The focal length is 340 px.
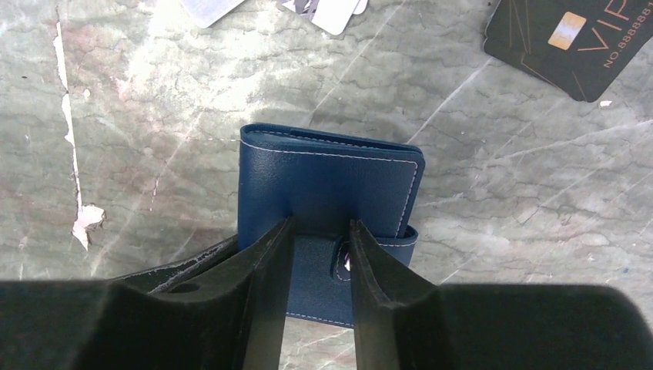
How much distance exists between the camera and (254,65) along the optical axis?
128 mm

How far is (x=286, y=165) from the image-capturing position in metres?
0.136

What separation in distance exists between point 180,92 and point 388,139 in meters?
0.088

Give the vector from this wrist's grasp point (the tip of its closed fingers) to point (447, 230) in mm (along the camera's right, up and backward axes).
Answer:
(64, -5, -20)

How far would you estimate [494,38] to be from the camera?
4.76 inches

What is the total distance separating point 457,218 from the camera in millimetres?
165

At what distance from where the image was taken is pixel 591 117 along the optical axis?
0.137m

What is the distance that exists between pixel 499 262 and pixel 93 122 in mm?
208

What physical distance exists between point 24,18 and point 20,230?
11.2 centimetres

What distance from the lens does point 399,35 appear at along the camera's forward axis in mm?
122

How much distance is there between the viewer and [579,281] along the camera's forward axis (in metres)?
0.186

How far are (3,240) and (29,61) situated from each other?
109 millimetres

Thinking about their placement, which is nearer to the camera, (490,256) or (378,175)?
(378,175)

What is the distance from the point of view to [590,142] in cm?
14.3

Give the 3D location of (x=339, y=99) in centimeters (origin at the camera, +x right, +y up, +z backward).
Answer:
(0.3, 3.4, -13.5)

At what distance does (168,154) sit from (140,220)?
0.044 meters

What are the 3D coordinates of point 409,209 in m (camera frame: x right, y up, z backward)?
(0.033, -0.011, -0.145)

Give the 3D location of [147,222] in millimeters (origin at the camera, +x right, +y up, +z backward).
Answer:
(-94, -20, -169)

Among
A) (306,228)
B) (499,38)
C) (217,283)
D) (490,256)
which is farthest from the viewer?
(490,256)

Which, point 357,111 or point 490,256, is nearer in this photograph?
point 357,111

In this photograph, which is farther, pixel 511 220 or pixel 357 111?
pixel 511 220

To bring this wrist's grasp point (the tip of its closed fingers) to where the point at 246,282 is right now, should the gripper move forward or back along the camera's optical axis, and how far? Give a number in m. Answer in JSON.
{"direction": "back", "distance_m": 0.072}

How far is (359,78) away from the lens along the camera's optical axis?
13.1 centimetres

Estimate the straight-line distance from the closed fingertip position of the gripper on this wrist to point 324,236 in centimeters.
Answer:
0.6

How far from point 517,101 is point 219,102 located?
0.121 metres

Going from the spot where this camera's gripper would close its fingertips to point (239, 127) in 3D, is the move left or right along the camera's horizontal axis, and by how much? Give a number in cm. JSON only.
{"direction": "left", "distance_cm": 3.4}

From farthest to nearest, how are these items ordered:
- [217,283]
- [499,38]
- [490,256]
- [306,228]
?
[490,256], [306,228], [499,38], [217,283]
